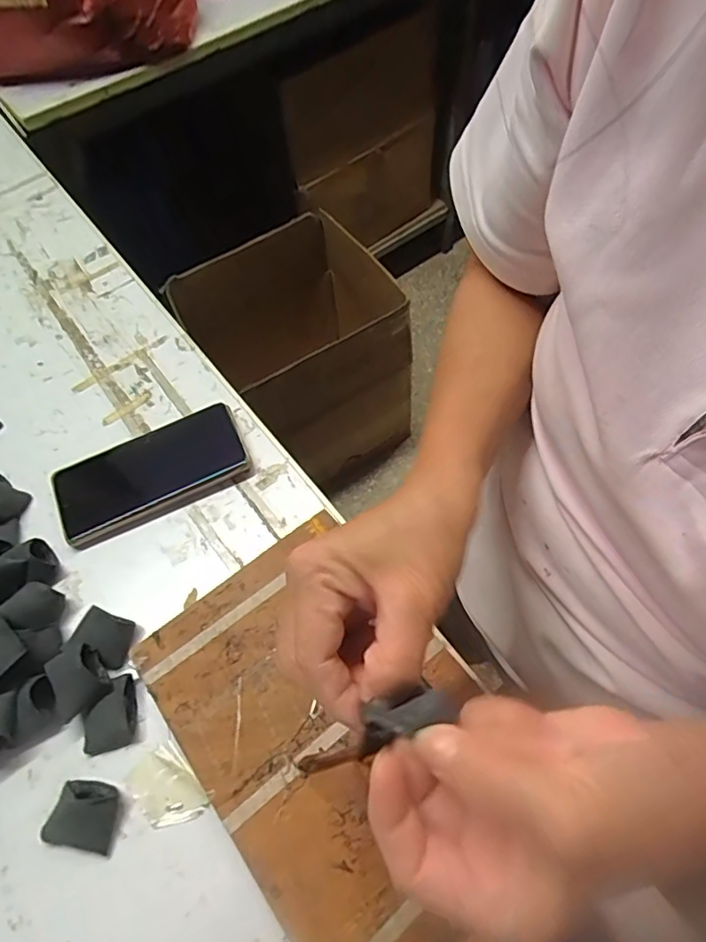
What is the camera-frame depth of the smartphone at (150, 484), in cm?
47.0
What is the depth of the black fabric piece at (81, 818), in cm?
34.8
